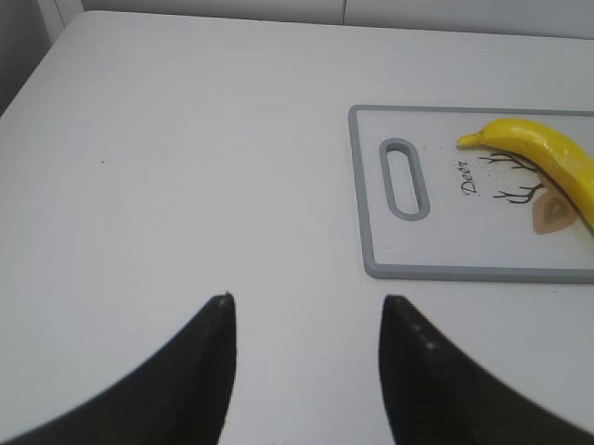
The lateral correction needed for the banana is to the right.
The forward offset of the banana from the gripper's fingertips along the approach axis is 344 millimeters.
